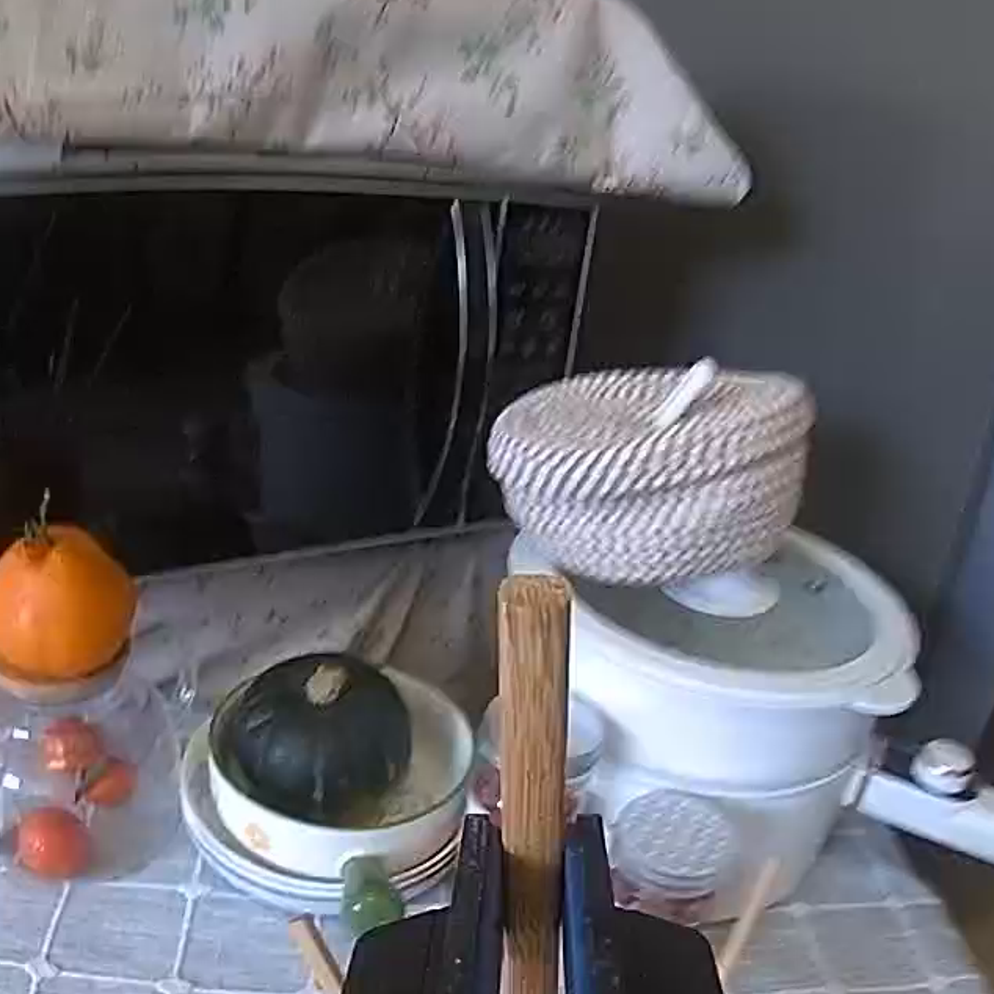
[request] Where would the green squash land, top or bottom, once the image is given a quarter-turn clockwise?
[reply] top
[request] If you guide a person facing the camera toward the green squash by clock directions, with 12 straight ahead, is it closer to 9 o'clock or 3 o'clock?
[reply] 3 o'clock
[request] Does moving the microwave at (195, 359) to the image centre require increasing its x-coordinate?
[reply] yes
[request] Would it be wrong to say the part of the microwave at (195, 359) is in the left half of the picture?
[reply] no
